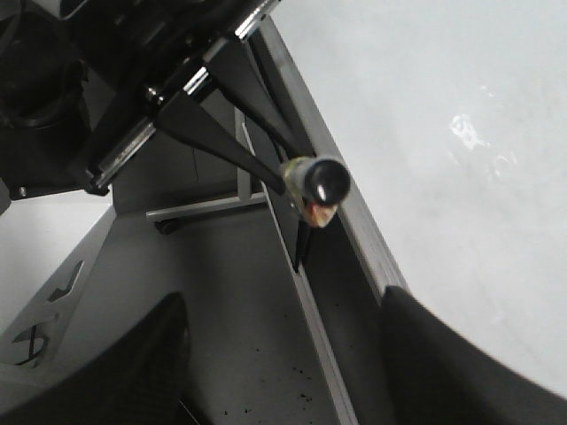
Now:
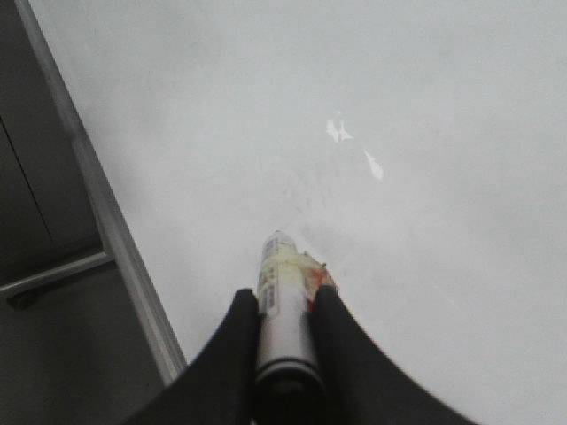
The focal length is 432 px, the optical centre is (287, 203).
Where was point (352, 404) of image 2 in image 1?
on the gripper
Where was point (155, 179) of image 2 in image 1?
[363, 97]
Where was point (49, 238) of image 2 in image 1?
[196, 177]
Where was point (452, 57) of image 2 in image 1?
out of view
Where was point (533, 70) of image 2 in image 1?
out of view
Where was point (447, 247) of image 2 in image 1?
out of view
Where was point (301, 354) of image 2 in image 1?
moved
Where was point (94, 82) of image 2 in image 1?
[306, 17]
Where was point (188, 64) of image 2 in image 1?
out of view
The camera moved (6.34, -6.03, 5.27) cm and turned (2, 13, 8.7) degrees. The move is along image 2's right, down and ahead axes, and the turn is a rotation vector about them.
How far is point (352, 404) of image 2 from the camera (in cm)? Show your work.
In image 1: it moves with the camera, so can't triangulate
Depth ≈ 6.5 cm
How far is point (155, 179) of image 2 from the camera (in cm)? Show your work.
In image 1: (363, 97)
Lens distortion: small
With the camera's turn undone = (363, 97) rotated by (-2, -13, -8.7) degrees = (249, 111)
Parallax in x = 249 − 155 = 94 px
Pixels from centre = 249 − 287 = -38 px
Depth = (focal length × move right − pixels from centre × move ahead) ÷ parallax = (432 × 6.34 − (-38) × 5.27) ÷ 94 = (2738.88 − (-200.26)) ÷ 94 = 2939.14 ÷ 94 = 31.3 cm
